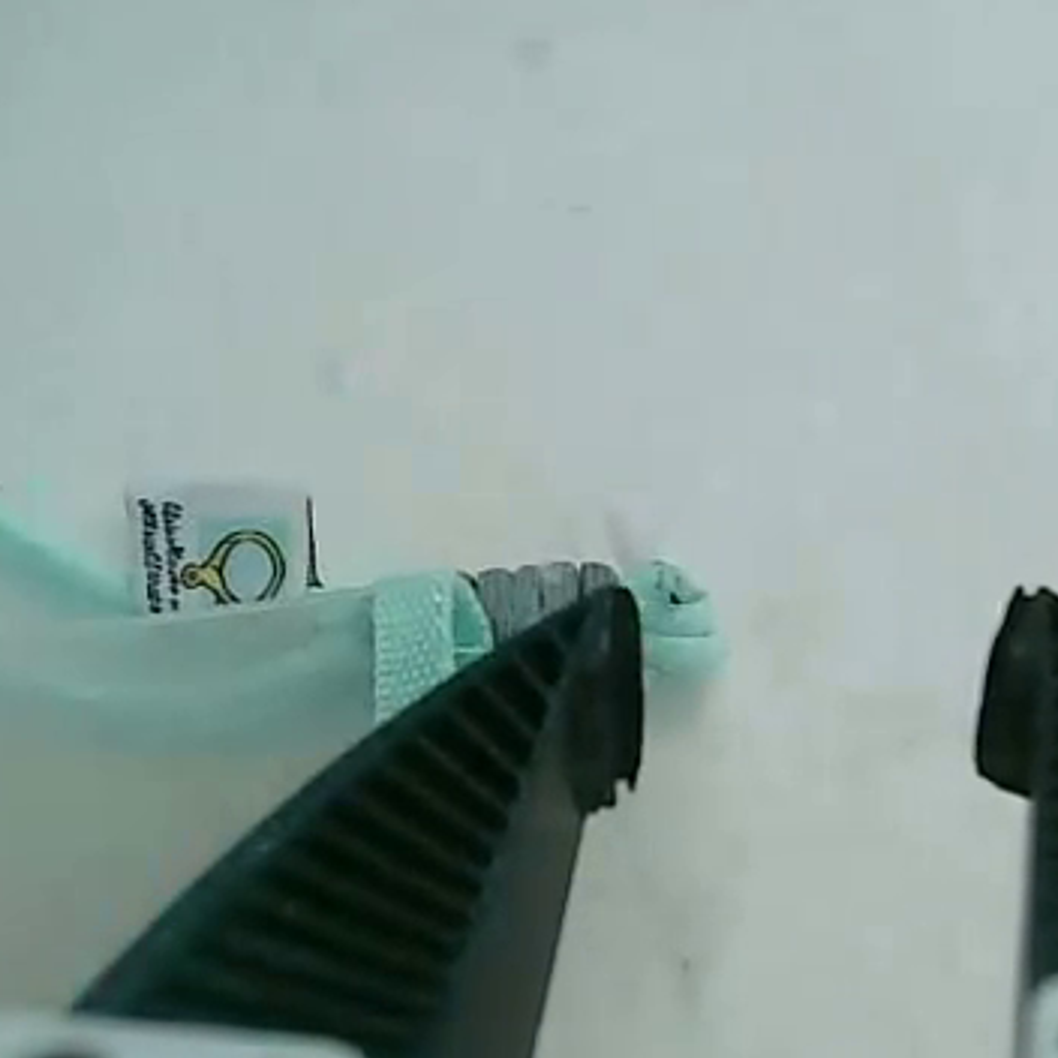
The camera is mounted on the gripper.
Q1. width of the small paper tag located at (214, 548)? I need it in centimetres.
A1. 3.1

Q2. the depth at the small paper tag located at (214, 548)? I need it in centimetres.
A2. 22.4

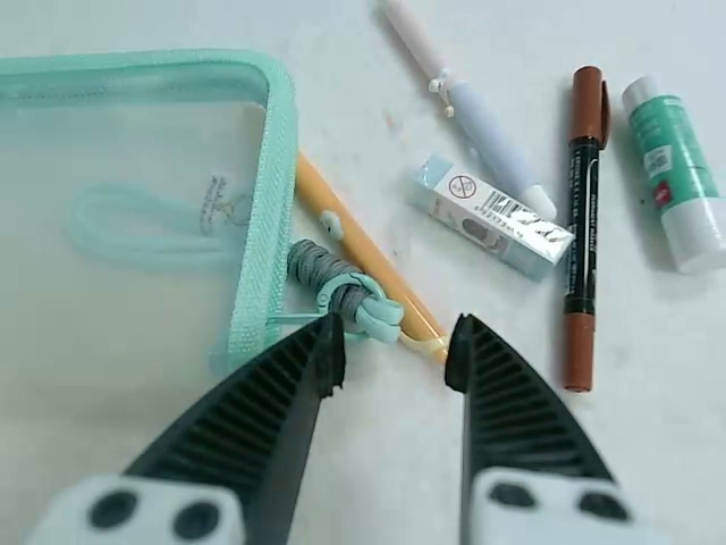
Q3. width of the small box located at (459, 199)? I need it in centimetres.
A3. 2.1

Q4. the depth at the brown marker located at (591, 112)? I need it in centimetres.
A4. 21.3

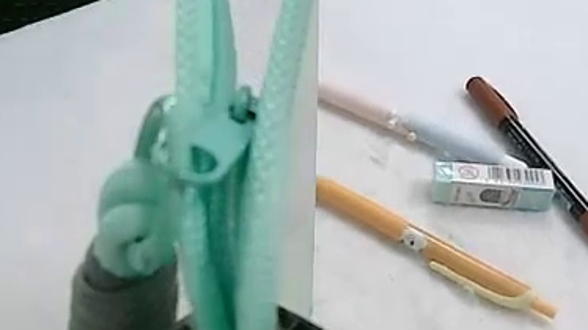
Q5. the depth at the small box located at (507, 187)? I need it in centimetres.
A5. 36.3

